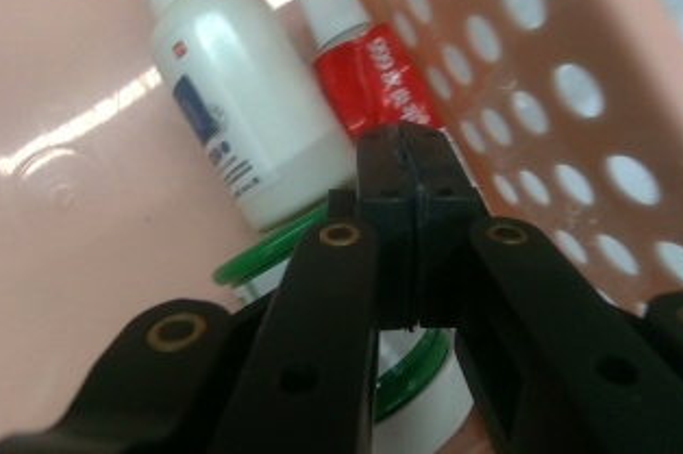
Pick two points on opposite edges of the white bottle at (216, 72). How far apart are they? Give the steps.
Real span: about 2.8 cm
Edge pixels: (175, 97), (283, 32)
Span in pixels = sqrt((283 - 175)^2 + (97 - 32)^2) = 126 px
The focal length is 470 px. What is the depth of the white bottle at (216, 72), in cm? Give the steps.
Distance = focal length * real span / span in pixels = 470 * 2.8 / 126 = 10.4 cm
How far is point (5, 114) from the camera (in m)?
0.124
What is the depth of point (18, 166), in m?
0.125
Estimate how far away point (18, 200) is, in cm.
12.5
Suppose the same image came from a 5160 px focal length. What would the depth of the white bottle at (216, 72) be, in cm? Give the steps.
Distance = focal length * real span / span in pixels = 5160 * 2.8 / 126 = 114.7 cm
